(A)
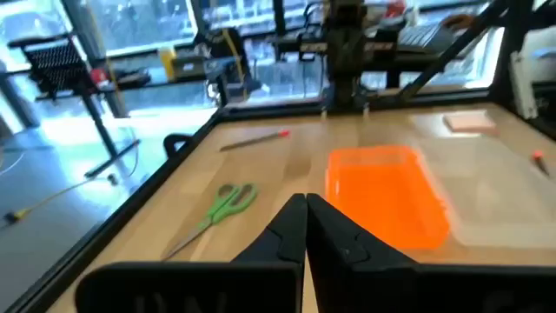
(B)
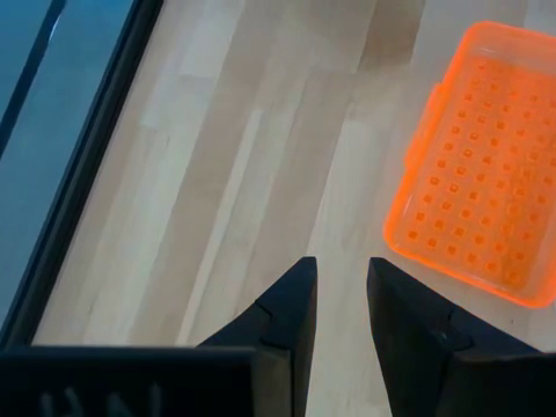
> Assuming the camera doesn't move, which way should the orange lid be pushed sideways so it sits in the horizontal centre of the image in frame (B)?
Left
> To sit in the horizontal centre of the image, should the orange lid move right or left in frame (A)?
Left
